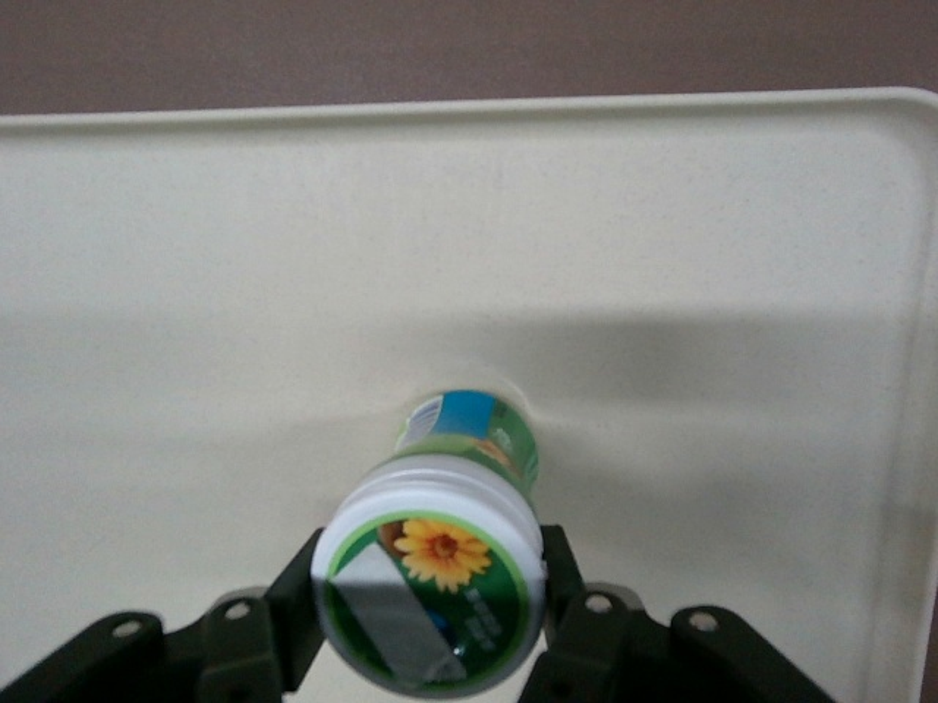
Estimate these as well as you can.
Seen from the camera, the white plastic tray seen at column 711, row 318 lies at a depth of 0.190 m.
